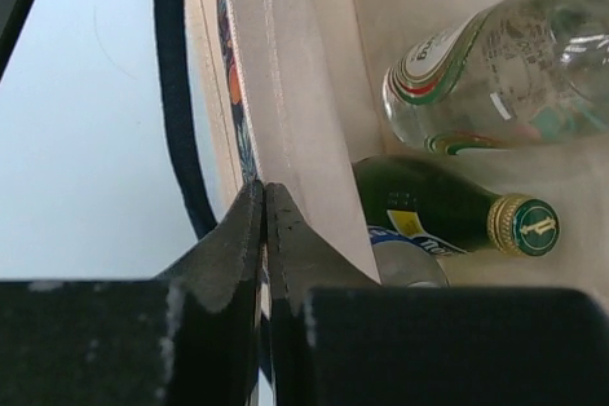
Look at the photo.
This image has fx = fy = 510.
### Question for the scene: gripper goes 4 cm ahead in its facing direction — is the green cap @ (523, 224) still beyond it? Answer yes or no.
no

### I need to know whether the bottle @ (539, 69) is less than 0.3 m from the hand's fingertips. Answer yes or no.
yes

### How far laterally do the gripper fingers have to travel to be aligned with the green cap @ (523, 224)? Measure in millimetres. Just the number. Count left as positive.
-111

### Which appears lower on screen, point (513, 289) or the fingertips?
point (513, 289)

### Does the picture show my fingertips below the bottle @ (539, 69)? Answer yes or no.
yes

